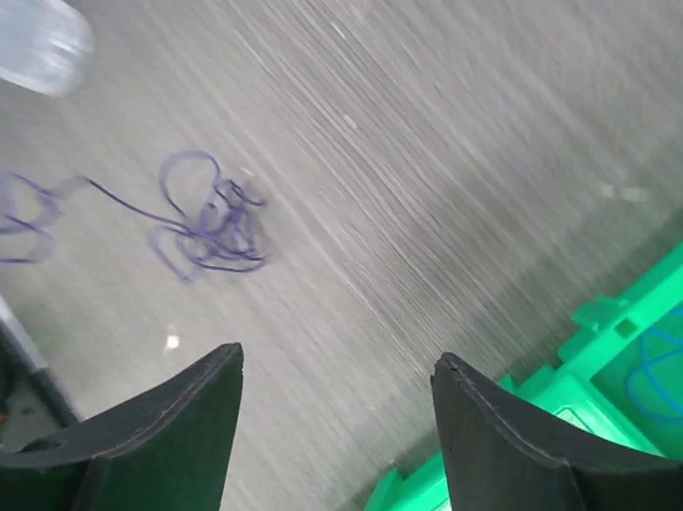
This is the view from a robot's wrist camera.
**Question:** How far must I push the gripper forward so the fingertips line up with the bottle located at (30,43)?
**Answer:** 240 mm

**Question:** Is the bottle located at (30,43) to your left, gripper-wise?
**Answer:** yes

